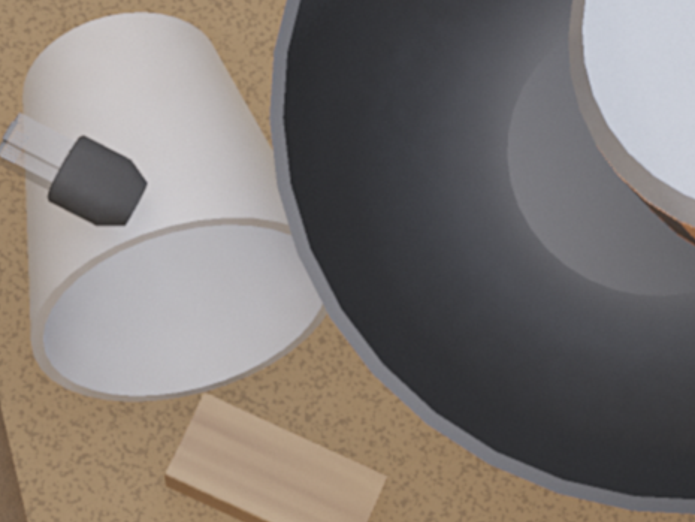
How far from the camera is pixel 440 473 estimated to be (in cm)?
45.6

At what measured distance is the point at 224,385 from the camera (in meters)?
0.446

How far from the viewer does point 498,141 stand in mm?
402

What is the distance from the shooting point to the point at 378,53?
0.393m

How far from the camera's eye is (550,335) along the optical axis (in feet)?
1.275

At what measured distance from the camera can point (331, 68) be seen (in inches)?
15.05

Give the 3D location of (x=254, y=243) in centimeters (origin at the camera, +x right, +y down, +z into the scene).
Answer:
(-2.6, -0.5, 45.0)

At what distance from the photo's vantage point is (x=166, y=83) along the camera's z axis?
0.415 m

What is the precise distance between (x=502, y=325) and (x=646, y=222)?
45 millimetres

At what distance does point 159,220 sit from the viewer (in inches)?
14.98

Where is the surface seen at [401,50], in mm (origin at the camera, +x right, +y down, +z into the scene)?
(13, -52, 396)

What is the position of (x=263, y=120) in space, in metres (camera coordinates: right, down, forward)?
(-0.025, -0.042, 0.485)

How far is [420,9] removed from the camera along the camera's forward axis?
39.8 centimetres
